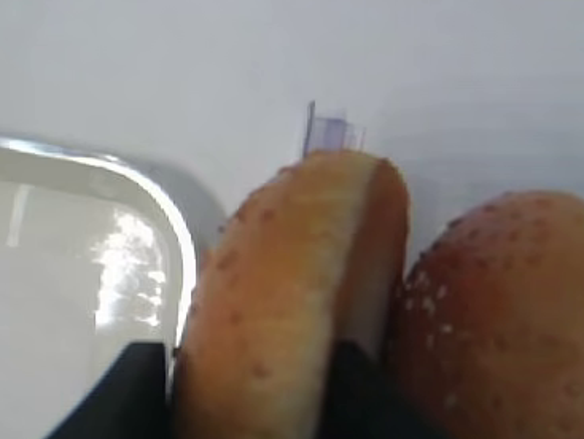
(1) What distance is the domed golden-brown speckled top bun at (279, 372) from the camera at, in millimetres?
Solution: 96 millimetres
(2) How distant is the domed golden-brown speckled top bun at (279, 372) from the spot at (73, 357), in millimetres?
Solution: 135 millimetres
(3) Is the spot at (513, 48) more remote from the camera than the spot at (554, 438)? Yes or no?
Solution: yes
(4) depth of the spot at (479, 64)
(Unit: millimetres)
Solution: 215 millimetres
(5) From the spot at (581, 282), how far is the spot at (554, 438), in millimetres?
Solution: 26 millimetres
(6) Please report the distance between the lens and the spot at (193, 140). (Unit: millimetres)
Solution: 220 millimetres
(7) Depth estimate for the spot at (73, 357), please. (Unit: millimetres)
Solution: 215 millimetres
